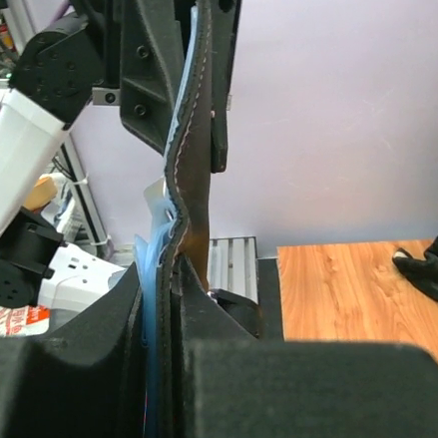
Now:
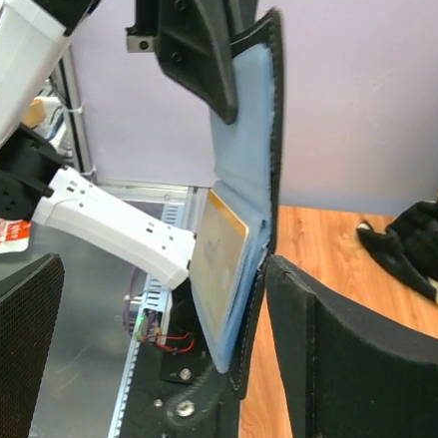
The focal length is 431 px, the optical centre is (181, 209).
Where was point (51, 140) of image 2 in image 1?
[61, 215]
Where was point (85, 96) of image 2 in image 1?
[89, 166]
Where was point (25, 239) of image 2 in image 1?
[45, 321]
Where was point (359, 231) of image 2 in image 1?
[396, 261]
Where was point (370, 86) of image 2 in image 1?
[375, 108]
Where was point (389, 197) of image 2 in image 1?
[422, 218]
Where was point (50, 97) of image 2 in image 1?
[55, 173]
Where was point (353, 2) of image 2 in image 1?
[339, 29]
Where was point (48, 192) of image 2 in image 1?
[48, 273]
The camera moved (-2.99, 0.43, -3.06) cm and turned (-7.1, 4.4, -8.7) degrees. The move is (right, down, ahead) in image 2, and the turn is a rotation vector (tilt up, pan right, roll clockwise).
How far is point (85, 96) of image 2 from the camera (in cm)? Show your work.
Match in image 1: (89, 166)
Lens distortion: small
With the camera's turn undone = (89, 166) rotated by (7.1, -4.4, 8.7) degrees = (63, 93)
Disparity in x = 63 − 85 = -22 px
Pixels from centre = 63 − 181 = -118 px
Depth = (focal length × move right − pixels from centre × move ahead) / disparity = (431 × (-2.99) − (-118) × (-3.06)) / (-22) = (-1288.69 − 361.08) / (-22) = -1649.77 / (-22) = 75.0 cm
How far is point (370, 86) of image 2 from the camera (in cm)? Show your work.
Match in image 1: (375, 108)
Lens distortion: small
With the camera's turn undone = (375, 108) rotated by (7.1, -4.4, 8.7) degrees = (359, 83)
Disparity in x = 359 − 370 = -11 px
Pixels from centre = 359 − 181 = 178 px
Depth = (focal length × move right − pixels from centre × move ahead) / disparity = (431 × (-2.99) − 178 × (-3.06)) / (-11) = (-1288.69 − (-544.68)) / (-11) = -744.01 / (-11) = 67.6 cm
